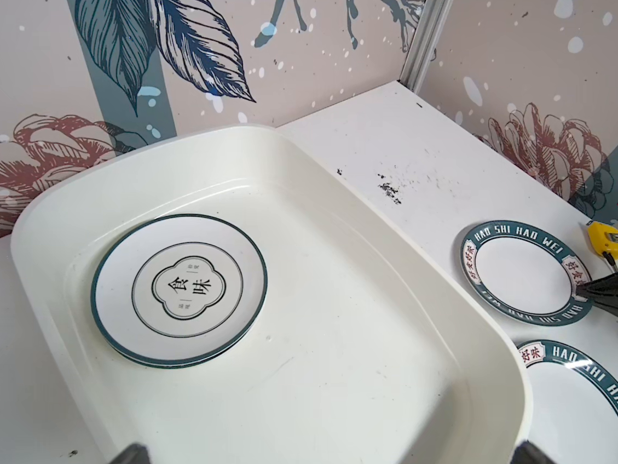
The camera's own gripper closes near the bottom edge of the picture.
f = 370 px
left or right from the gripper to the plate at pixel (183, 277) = left
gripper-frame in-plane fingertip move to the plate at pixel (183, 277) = 16.3 centimeters left / 12.8 centimeters down
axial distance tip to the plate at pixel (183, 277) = 29.6 centimeters
